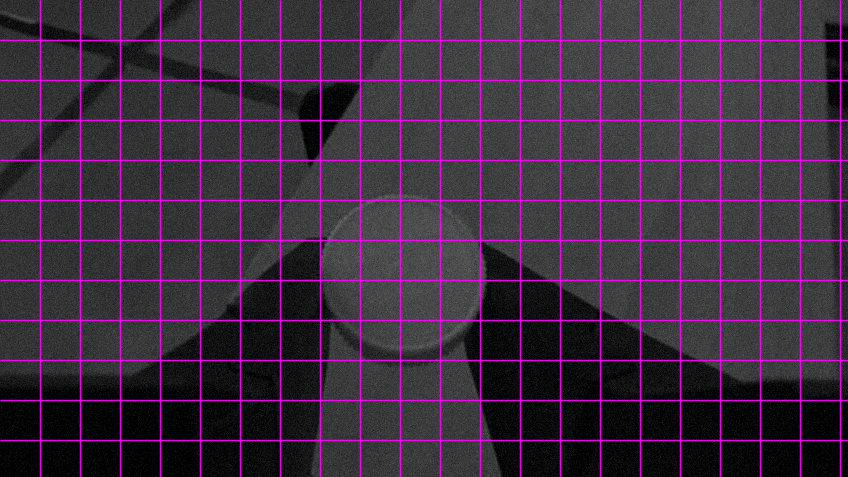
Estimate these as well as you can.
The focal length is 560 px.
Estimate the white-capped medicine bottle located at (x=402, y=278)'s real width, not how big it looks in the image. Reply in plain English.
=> About 0.026 meters, judging by the image.
